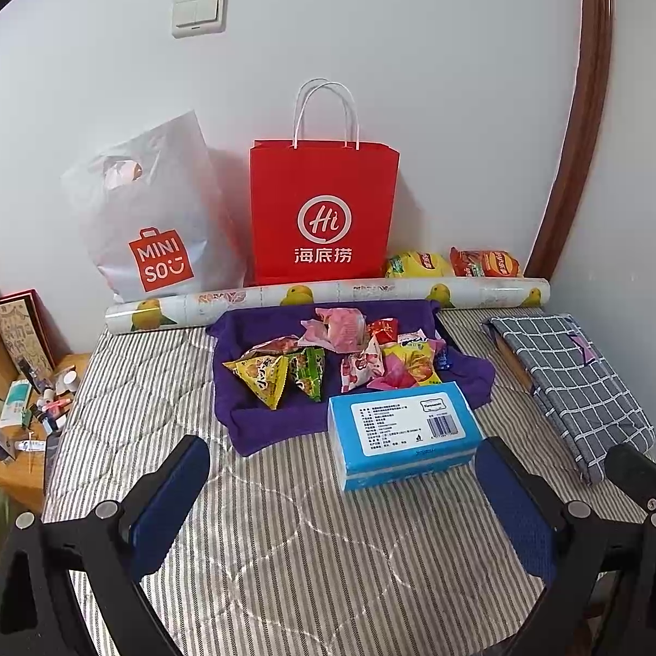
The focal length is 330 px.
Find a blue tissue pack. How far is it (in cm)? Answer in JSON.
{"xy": [400, 433], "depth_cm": 32.8}
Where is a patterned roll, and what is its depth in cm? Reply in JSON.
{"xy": [327, 297], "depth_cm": 52.8}
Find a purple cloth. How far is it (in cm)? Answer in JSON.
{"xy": [262, 419], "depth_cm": 35.8}
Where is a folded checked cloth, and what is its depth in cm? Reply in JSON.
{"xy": [574, 386], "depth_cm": 44.3}
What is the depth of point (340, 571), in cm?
26.5
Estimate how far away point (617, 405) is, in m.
0.420
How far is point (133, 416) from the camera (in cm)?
37.2
